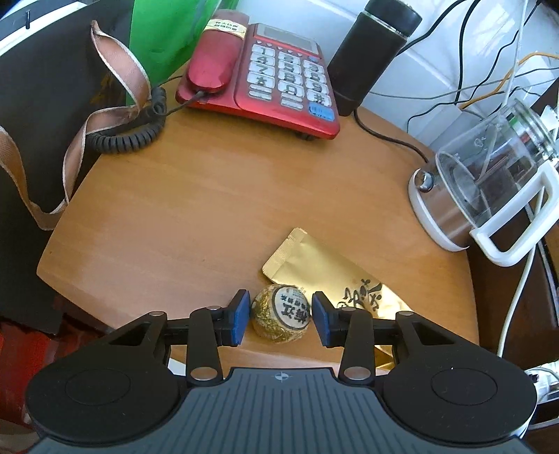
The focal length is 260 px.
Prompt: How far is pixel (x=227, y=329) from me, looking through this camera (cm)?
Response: 9.6 cm

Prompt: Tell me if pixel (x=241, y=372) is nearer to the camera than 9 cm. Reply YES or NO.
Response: YES

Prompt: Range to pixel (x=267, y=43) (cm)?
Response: 27.4 cm

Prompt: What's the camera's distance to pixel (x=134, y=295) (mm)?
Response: 147 mm

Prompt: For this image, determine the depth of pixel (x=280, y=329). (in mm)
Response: 143 mm

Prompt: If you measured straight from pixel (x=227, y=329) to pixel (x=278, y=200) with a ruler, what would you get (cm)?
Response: 14.9 cm

